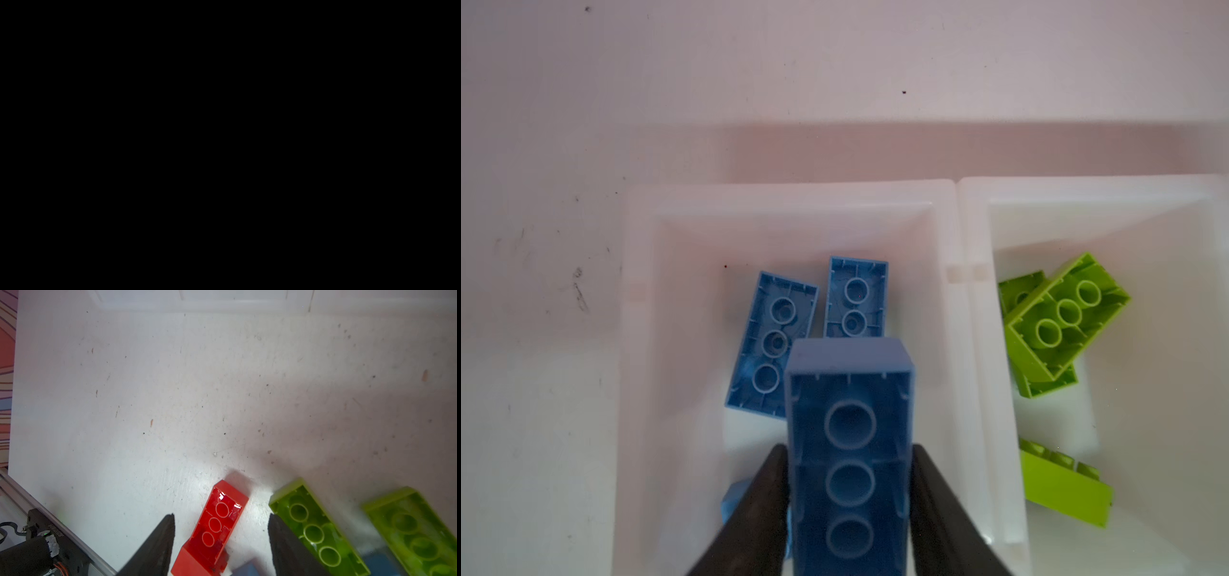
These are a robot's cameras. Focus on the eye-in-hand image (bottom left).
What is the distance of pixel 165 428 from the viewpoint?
0.196m

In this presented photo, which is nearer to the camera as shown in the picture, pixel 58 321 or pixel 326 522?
pixel 326 522

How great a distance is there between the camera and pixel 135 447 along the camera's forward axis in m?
0.217

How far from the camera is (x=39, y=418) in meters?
0.327

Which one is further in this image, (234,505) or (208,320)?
(208,320)

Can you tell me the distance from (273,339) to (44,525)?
0.479 metres

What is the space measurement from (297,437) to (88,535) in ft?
1.133

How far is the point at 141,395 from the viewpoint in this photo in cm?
21.2

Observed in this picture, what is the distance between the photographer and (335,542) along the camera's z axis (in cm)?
11.2

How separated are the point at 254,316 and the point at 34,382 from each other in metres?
0.460

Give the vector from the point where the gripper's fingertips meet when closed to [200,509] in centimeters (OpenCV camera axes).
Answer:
(-2.0, 3.0, 8.4)

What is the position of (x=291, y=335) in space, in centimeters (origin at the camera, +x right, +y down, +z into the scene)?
(6.2, -7.8, 13.9)

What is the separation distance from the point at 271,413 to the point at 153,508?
0.179 metres

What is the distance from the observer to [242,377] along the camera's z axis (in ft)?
0.514

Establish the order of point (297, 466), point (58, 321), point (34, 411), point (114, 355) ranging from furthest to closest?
point (34, 411) → point (58, 321) → point (114, 355) → point (297, 466)

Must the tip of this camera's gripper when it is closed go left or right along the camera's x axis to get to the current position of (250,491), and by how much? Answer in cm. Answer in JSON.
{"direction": "right", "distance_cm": 3.1}

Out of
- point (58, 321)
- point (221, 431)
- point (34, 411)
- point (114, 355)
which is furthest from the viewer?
point (34, 411)

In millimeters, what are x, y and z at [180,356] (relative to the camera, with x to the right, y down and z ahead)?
(-46, -81, 186)

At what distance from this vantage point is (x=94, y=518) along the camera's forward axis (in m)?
0.255

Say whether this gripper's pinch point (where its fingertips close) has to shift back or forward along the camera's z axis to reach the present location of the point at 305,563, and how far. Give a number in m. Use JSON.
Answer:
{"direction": "back", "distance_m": 0.034}

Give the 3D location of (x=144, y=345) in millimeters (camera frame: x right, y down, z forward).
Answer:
(-98, -104, 208)

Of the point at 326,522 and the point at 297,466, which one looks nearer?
the point at 326,522

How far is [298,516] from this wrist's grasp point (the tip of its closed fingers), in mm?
66

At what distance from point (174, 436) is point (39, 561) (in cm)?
32.6

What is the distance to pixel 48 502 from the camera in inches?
12.47

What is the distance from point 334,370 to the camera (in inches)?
4.99

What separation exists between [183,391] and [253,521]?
0.148 meters
